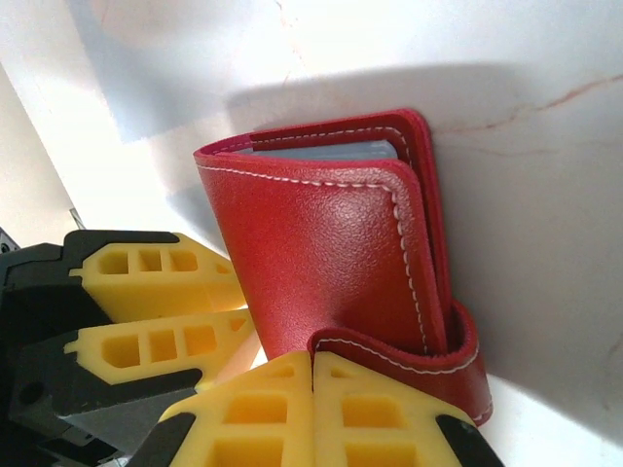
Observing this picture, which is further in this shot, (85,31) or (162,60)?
(85,31)

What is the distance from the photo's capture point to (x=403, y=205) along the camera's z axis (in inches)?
2.60

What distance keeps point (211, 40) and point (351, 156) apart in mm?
63

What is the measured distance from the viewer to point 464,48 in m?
0.060

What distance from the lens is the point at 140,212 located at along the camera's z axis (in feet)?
0.912

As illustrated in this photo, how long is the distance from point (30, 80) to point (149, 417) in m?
0.416

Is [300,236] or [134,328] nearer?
[300,236]

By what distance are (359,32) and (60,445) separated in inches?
5.84

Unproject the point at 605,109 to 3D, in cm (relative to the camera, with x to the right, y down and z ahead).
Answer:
(3.9, -1.6, 5.0)

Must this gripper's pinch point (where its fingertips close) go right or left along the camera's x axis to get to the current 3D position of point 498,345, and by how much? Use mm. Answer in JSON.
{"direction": "right", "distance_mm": 40}

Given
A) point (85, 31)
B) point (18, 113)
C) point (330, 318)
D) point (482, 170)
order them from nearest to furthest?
1. point (482, 170)
2. point (330, 318)
3. point (85, 31)
4. point (18, 113)

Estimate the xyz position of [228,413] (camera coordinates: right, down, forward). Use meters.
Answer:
(-0.014, 0.031, 0.066)

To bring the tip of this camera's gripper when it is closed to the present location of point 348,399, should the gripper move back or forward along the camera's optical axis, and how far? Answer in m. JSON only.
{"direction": "back", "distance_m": 0.024}

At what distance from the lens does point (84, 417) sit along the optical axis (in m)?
0.103

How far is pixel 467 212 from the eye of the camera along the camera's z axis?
0.240 feet

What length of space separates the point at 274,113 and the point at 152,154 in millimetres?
117

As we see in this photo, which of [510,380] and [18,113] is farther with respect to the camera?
[18,113]

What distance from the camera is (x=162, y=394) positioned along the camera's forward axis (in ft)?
0.360

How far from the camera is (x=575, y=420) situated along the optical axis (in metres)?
0.076

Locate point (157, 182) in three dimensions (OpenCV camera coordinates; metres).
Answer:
(-0.085, -0.029, 0.213)

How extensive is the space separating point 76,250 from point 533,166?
142 mm

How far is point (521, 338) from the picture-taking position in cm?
7.7

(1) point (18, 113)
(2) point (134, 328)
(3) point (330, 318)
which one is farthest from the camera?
(1) point (18, 113)

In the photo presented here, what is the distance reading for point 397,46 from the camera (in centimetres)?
6.9

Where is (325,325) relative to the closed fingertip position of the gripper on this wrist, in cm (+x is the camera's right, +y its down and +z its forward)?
(0.3, -1.0, 0.3)

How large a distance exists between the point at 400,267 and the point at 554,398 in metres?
0.043

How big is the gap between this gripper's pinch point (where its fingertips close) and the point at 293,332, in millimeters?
18
